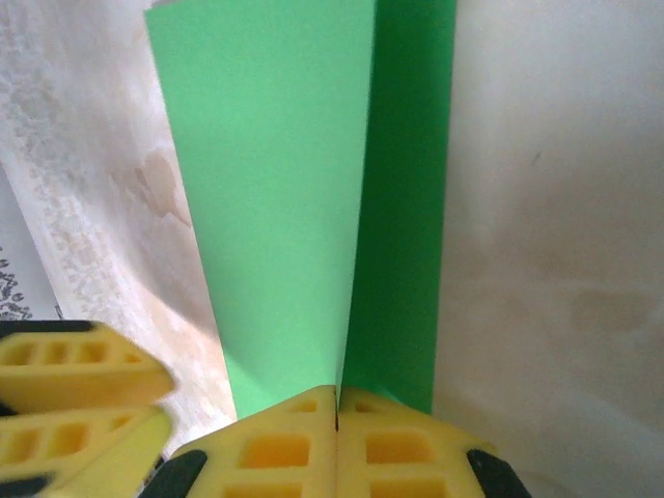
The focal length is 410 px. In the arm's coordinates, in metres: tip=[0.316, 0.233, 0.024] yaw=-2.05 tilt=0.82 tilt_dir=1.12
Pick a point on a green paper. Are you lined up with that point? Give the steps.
Green paper: pixel (390, 352)
Where the gripper would land, going straight down: (372, 379)
Gap right in the picture ≈ 0.005 m
Gap up in the picture ≈ 0.012 m
Picture right, in the arm's axes = (cos(yaw), sin(yaw)) = (cos(-2.05), sin(-2.05)) = (-0.461, -0.887)
Picture up, in the arm's axes = (-sin(yaw), cos(yaw)) = (0.887, -0.461)
Move = gap right × picture right + gap up × picture up = 0.005 × (-0.461, -0.887) + 0.012 × (0.887, -0.461) = (0.008, -0.010) m
New position = tip + move = (0.316, 0.233) + (0.008, -0.010) = (0.324, 0.223) m
Length of the move = √(0.008² + (-0.010)²) = 0.013 m
Lined up (within 0.02 m)? 0.013 < 0.02, so yes
